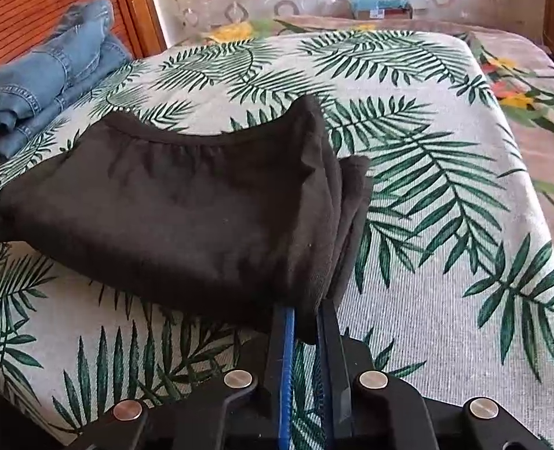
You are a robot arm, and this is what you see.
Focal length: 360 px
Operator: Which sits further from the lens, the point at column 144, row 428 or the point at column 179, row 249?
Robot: The point at column 179, row 249.
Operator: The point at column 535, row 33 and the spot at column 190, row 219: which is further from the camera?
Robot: The point at column 535, row 33.
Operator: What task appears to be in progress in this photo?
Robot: Folding a dark garment
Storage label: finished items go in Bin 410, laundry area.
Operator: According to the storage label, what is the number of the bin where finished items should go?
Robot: Finished items should go in Bin 410.
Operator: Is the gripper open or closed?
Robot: Almost fully closed
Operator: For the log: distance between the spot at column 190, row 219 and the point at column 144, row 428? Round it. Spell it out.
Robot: Thirteen centimetres.
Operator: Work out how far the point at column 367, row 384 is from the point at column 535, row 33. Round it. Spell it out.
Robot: Two hundred twenty-nine centimetres.
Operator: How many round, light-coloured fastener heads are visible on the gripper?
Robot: Four
